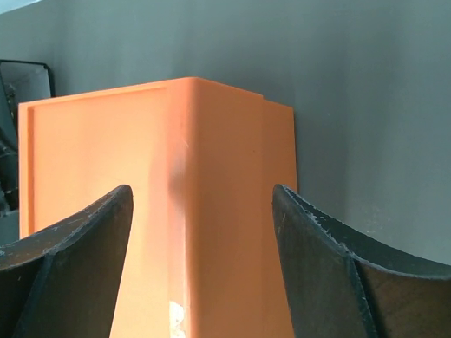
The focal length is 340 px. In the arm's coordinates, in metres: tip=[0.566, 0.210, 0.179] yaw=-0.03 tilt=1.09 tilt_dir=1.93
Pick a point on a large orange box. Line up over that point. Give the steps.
Large orange box: pixel (202, 148)
Spot straight below the gripper: (315, 185)
Error right in the image ≈ -0.007 m
Error up in the image ≈ 0.020 m
Image right, in the arm's axes = (cos(yaw), sin(yaw)) = (cos(-0.03), sin(-0.03)) = (1.000, -0.030)
Image up, in the arm's axes = (-sin(yaw), cos(yaw)) = (0.030, 1.000)
Move = error right * image right + error up * image up = -0.007 * (1.000, -0.030) + 0.020 * (0.030, 1.000) = (-0.006, 0.020) m
Target = tip + move = (0.566, 0.210) + (-0.006, 0.020) = (0.560, 0.230) m
Distance to move = sqrt((-0.006)^2 + 0.020^2) = 0.021 m
Lined up to begin with (within 0.02 m)? 0.021 >= 0.02, so no
